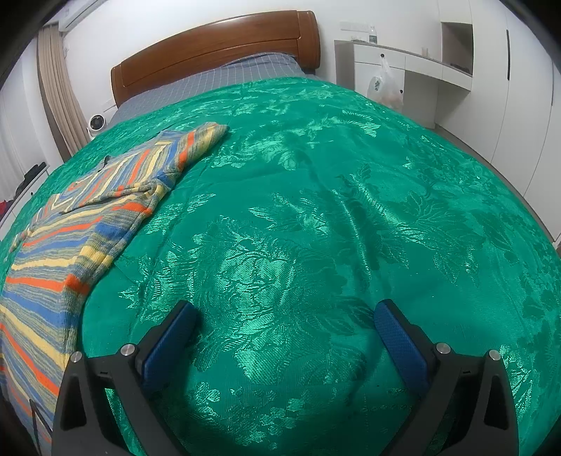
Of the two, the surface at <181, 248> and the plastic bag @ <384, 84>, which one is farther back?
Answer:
The plastic bag @ <384, 84> is further.
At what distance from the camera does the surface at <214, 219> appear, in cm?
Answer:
That's 14.8 centimeters.
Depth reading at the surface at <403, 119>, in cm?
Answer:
Estimated at 27.6 centimeters.
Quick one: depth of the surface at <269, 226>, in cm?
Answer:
Looks like 13.7 centimeters.
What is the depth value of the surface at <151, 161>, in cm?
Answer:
I'd estimate 24.1 centimeters.
